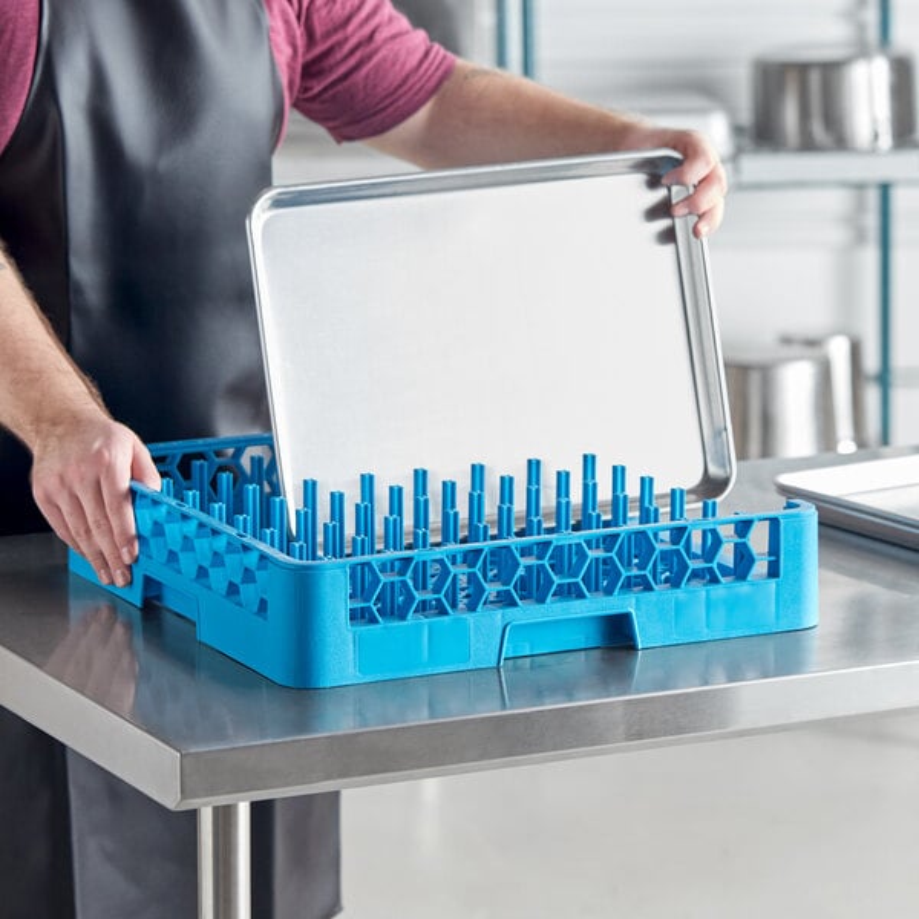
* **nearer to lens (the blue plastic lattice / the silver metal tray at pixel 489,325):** The blue plastic lattice
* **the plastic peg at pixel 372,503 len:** 0.07 m
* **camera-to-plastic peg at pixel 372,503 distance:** 2.61 m
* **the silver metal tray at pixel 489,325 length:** 0.45 m
